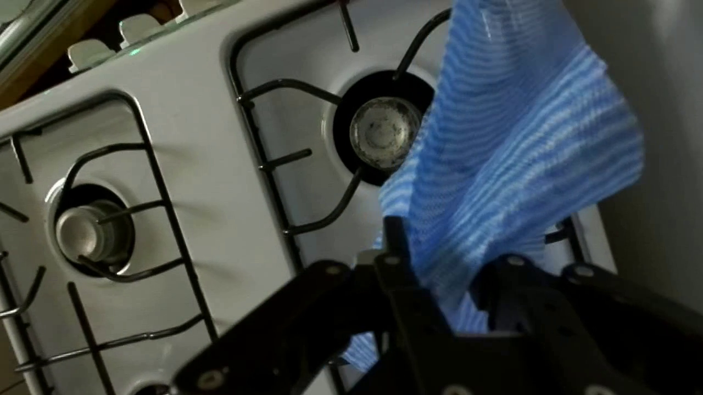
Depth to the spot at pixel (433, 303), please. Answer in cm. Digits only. 9.8
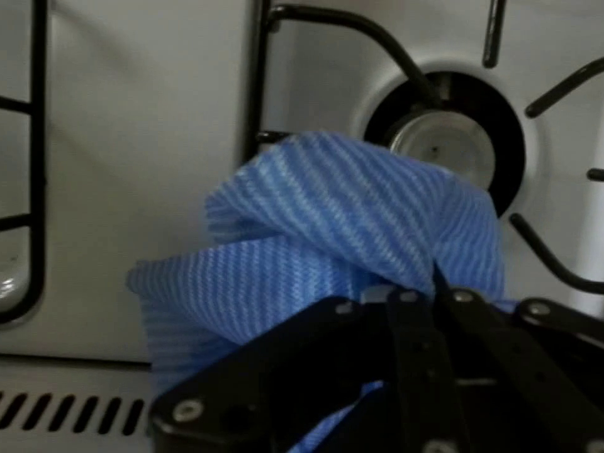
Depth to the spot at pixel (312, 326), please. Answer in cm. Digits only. 11.2
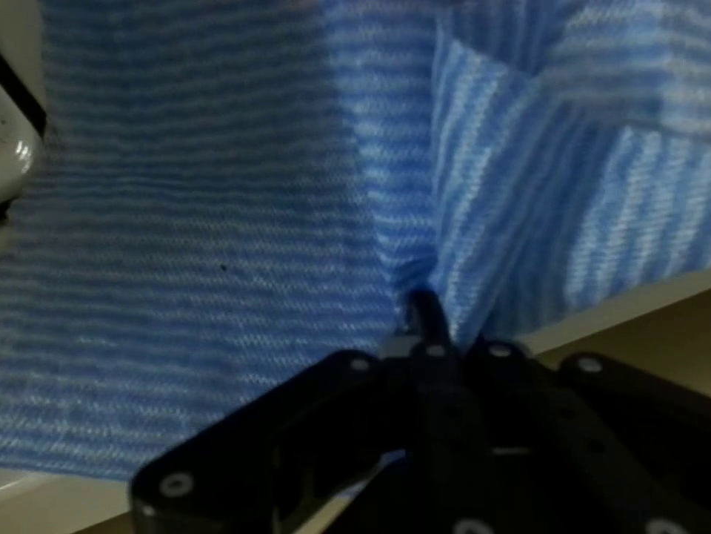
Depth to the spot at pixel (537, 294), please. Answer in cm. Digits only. 16.9
